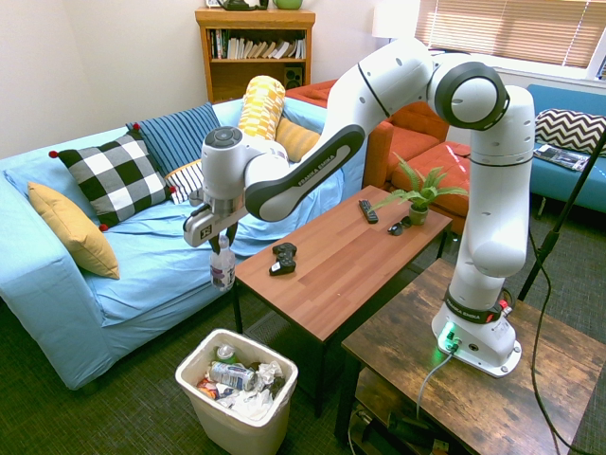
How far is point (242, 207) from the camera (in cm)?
89.1
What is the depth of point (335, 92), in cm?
67.5
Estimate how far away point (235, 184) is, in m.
0.764
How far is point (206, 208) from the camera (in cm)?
80.5
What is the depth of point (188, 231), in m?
0.810
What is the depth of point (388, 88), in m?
0.638
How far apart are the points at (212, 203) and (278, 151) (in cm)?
17.8
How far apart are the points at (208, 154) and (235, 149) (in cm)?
5.1
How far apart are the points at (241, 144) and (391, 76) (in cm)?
29.2
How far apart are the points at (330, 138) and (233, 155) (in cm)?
18.8
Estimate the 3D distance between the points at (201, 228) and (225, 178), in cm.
14.1
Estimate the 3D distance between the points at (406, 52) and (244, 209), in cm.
48.5
